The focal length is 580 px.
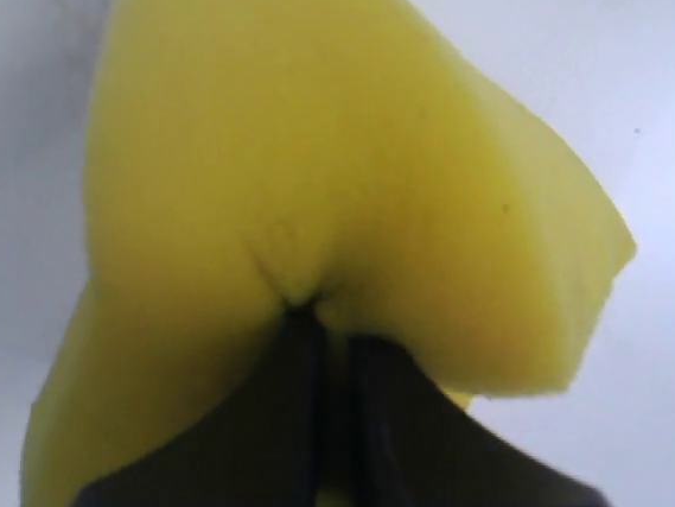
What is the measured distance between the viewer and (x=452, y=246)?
121 millimetres

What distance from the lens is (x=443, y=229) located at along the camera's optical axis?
121 mm

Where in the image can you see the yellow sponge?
(305, 171)

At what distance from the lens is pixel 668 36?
0.475 feet

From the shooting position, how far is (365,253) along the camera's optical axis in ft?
0.392

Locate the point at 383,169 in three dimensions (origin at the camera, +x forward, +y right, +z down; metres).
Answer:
(0.118, 0.009, -0.017)

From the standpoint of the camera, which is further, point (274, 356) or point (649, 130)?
point (649, 130)

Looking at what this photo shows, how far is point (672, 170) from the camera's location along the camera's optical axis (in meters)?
0.154

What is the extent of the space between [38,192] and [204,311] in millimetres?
70

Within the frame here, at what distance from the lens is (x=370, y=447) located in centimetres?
7.1

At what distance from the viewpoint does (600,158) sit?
0.502ft

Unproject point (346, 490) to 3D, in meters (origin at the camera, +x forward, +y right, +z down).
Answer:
(0.104, 0.002, 0.041)

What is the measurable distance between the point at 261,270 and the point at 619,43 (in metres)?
0.105

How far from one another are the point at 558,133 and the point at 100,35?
0.389 ft

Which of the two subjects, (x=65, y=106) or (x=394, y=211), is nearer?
(x=394, y=211)

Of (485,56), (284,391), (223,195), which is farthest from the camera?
(485,56)

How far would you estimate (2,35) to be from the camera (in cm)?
14.5
